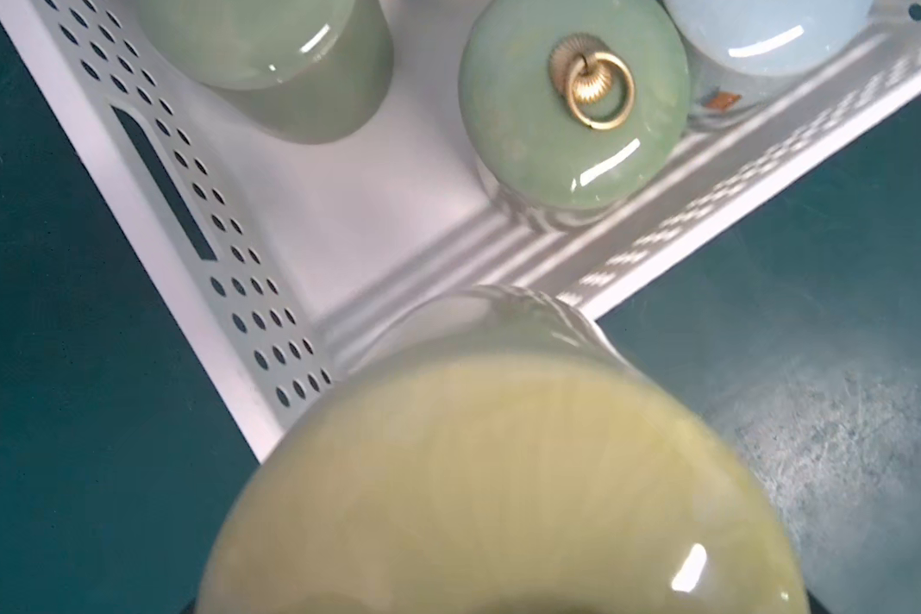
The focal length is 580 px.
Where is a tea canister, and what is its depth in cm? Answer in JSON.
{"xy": [498, 502], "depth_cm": 6.3}
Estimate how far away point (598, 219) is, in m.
0.279
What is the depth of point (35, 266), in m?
0.274
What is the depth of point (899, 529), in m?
0.282
